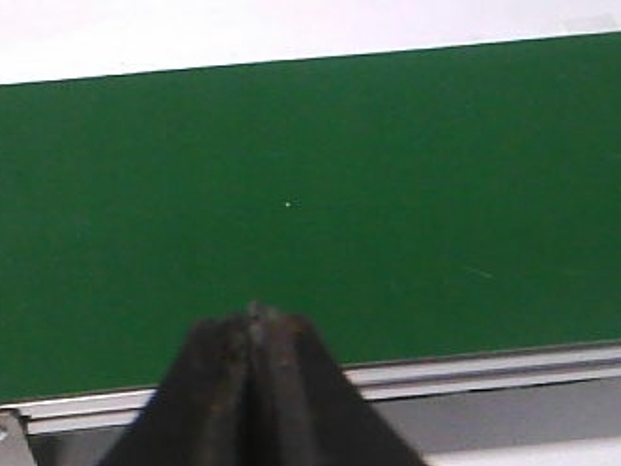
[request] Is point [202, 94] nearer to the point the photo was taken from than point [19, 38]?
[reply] yes
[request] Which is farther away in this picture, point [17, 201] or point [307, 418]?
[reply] point [17, 201]
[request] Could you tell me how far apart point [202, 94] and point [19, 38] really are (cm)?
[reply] 17.1 cm
